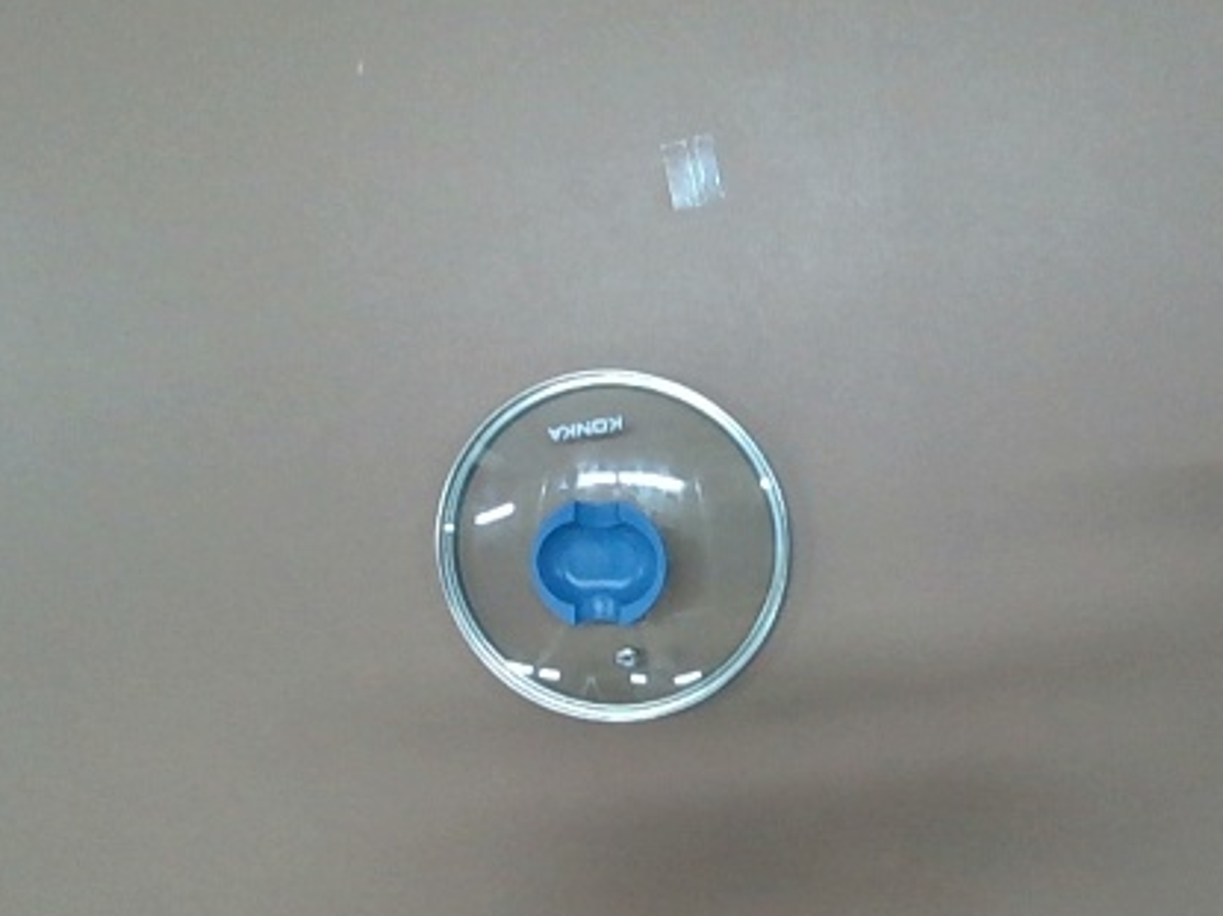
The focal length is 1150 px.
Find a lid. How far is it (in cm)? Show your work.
Position in the image: (614, 546)
Edges: (488, 418), (738, 668)
Span in pixels = √((738 - 488)² + (668 - 418)²) = 354 px
True span ≈ 17.1 cm
Distance from the camera = focal length × true span / span in pixels = 1150 × 17.1 / 354 = 55.6 cm
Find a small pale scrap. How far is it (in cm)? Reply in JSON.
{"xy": [696, 172], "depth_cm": 52.9}
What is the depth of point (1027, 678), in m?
0.561
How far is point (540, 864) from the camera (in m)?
0.589
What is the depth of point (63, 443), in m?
0.564
